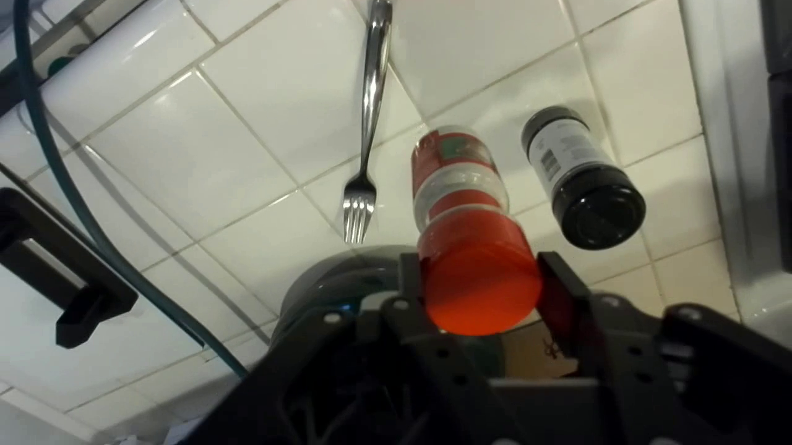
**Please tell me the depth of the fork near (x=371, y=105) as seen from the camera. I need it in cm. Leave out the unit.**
30.4

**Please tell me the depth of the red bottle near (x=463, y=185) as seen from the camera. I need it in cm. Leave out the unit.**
18.6

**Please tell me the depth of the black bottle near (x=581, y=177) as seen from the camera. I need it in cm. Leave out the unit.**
24.5

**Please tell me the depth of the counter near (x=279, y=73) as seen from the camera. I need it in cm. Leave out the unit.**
29.9

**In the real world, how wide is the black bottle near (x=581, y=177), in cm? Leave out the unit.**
4.0

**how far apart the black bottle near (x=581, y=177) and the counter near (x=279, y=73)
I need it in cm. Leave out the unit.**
20.0

